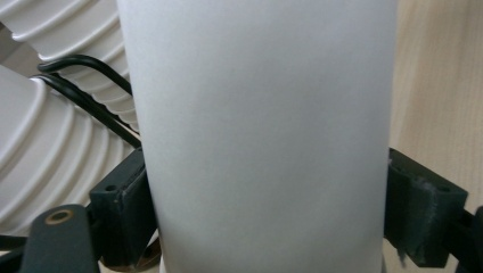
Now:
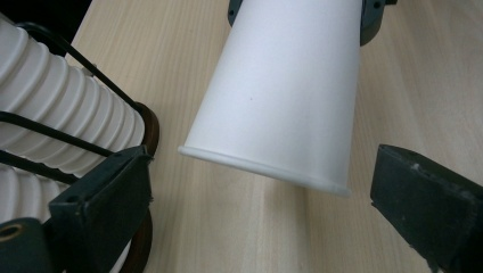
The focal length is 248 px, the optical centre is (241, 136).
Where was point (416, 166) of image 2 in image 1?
on the gripper
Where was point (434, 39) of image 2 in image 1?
out of view
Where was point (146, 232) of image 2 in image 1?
hidden
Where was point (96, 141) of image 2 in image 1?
hidden
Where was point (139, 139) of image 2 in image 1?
hidden
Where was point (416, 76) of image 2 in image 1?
out of view
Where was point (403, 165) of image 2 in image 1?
on the gripper
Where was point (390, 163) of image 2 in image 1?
on the gripper
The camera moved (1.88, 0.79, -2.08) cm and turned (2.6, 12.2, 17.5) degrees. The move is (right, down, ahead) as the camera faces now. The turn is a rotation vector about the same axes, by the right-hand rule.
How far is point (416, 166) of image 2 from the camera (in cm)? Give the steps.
Match in image 1: it moves with the camera, so can't triangulate
Depth ≈ 6.7 cm
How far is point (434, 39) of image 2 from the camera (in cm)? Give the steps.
Match in image 1: out of view, so can't triangulate
Depth ≈ 19.8 cm
